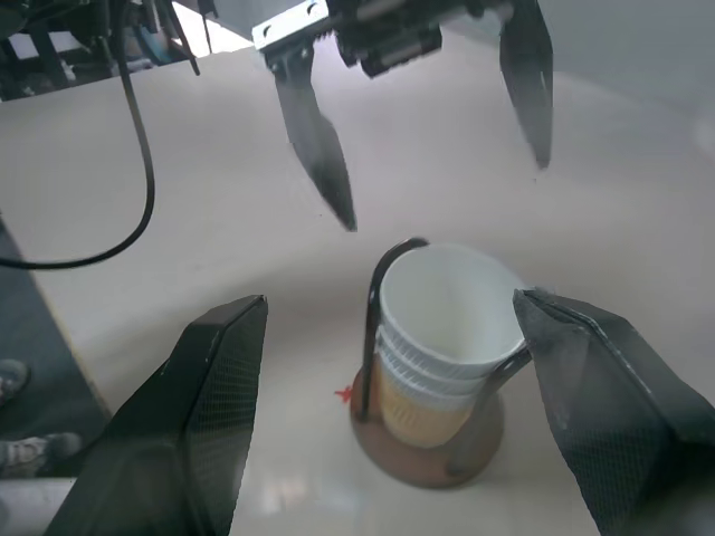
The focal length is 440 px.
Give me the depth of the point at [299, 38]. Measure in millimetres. 164mm
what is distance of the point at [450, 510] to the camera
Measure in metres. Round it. 0.26m
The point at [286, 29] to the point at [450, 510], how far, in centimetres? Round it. 27cm
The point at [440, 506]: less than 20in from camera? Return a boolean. true
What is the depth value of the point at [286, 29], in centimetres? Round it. 16cm
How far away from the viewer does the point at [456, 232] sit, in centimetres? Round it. 43cm
